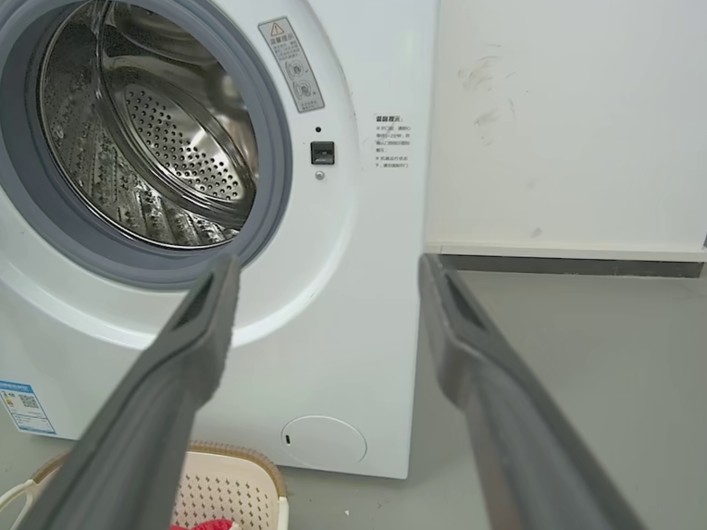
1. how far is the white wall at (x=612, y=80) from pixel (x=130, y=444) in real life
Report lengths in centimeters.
That's roughly 107.3 centimeters.
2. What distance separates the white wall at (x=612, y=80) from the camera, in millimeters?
Estimated at 909 millimeters.
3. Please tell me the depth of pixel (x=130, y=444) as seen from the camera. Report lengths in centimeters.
The camera is 6.5 centimeters from pixel (x=130, y=444).
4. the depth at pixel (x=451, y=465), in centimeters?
Maybe 70.3 centimeters.
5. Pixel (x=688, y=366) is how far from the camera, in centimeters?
I'd estimate 87.1 centimeters.
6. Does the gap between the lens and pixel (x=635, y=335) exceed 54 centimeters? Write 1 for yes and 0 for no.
1
